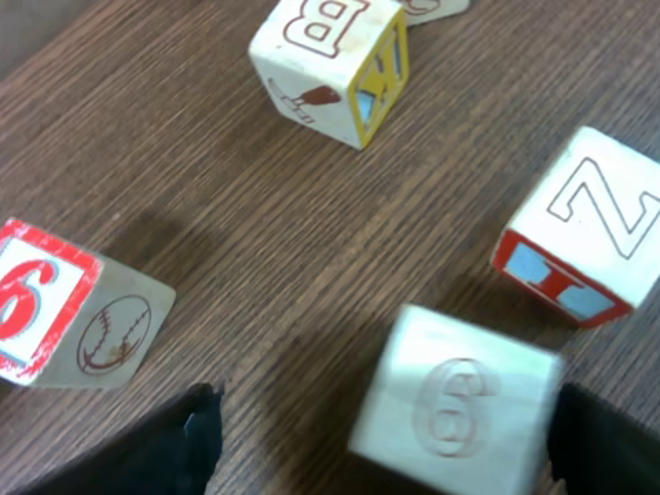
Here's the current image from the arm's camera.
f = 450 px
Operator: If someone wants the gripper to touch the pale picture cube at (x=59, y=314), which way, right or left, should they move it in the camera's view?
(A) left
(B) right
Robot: A
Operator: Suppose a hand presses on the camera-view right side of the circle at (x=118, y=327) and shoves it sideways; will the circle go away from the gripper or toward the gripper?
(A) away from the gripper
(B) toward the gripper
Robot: A
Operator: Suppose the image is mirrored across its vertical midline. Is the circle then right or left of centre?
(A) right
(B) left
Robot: A
